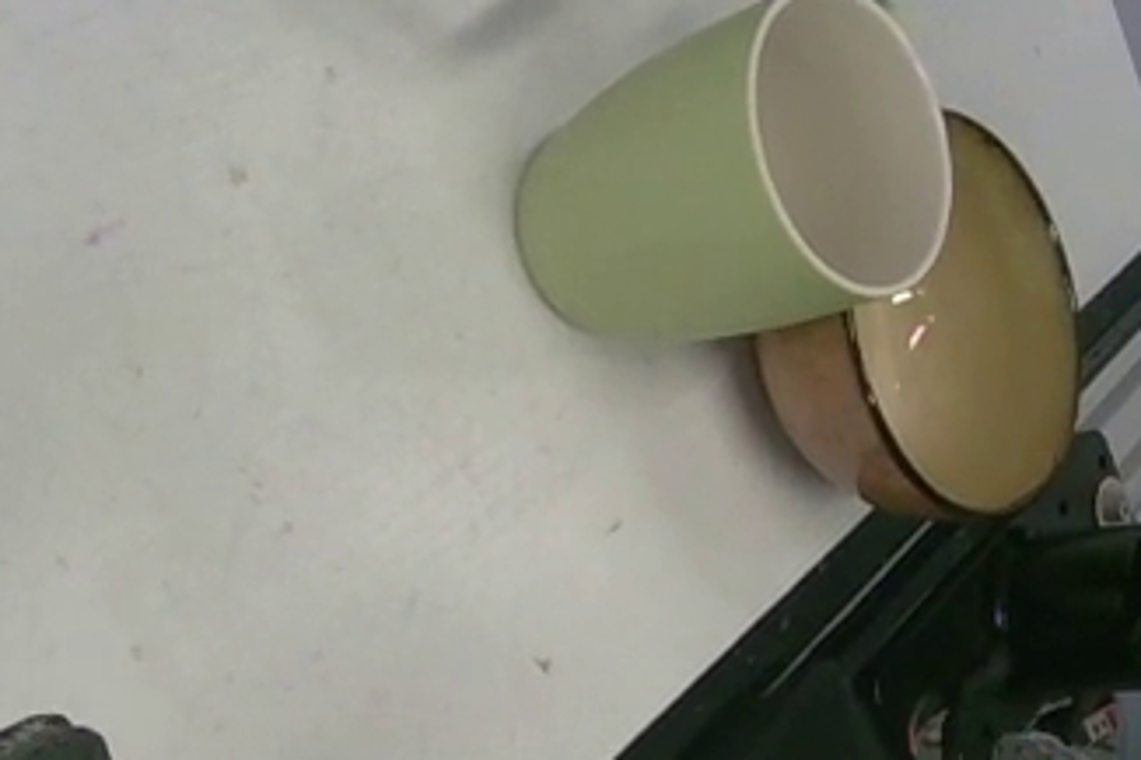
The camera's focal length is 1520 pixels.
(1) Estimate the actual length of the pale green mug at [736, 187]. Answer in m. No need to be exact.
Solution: ~0.12 m
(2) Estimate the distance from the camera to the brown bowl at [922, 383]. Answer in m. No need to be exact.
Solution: ~0.51 m
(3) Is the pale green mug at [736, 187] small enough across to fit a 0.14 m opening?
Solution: yes
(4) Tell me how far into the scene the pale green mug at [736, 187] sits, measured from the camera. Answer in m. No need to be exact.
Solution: ~0.37 m
